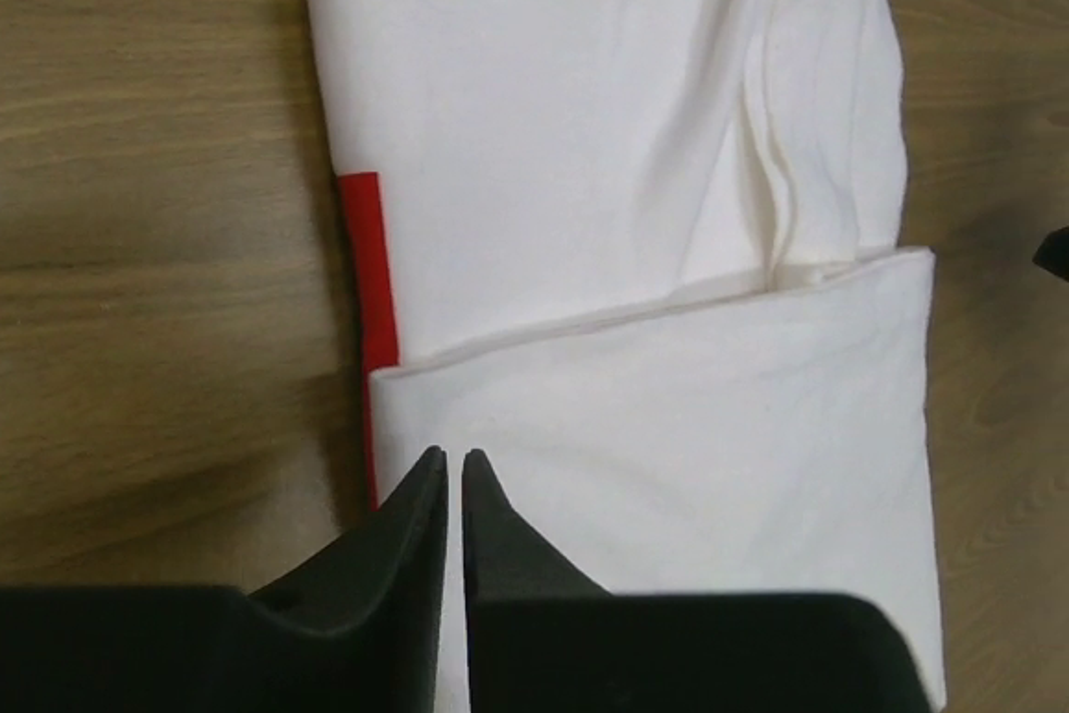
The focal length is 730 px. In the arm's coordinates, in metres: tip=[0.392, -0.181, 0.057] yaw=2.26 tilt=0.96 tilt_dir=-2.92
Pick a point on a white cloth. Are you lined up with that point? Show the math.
White cloth: at (628, 124)
Going straight down, the gripper lands at: (386, 445)
Gap right in the picture ≈ 0.076 m
Gap up in the picture ≈ 0.088 m
Picture right, in the arm's axes = (cos(yaw), sin(yaw)) = (cos(2.26), sin(2.26)) = (-0.636, 0.772)
Picture up, in the arm's axes = (-sin(yaw), cos(yaw)) = (-0.772, -0.636)
Move = gap right · picture right + gap up · picture up = 0.076 · (-0.636, 0.772) + 0.088 · (-0.772, -0.636) = (-0.116, 0.003) m
Target = tip + move = (0.392, -0.181) + (-0.116, 0.003) = (0.276, -0.178) m
Distance to move = √((-0.116)² + 0.003²) = 0.116 m
Lined up (within 0.02 m)? 0.116 ≥ 0.02, so no
